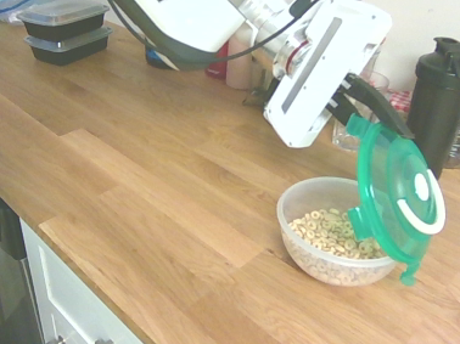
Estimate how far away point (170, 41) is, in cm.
57.8
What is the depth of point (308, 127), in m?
0.60
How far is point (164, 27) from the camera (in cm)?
56.2
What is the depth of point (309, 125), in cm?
60.4
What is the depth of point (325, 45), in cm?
57.4
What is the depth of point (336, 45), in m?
0.56
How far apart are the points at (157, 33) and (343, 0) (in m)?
0.22
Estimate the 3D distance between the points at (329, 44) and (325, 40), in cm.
0.9
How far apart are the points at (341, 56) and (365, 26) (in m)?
0.04
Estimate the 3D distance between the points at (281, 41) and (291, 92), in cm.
6.9
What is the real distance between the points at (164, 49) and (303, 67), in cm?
17.8
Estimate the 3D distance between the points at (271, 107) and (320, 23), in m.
0.13
